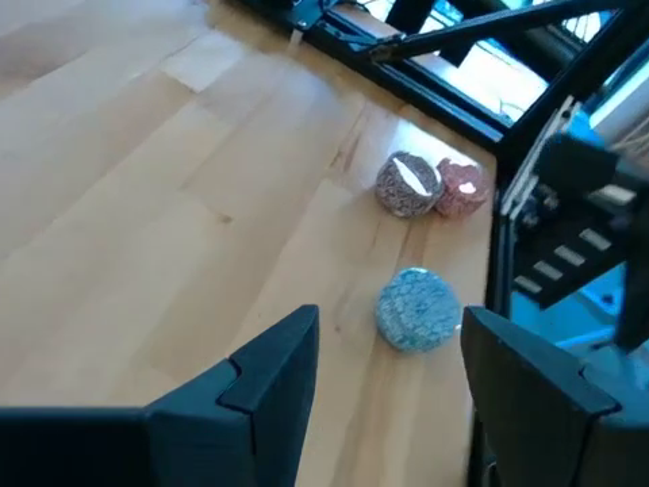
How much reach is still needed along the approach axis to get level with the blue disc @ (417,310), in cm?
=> The blue disc @ (417,310): 19.2 centimeters.
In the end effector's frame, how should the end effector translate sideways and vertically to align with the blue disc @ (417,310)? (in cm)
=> It's 3.9 centimeters to the right and 9.8 centimeters down.
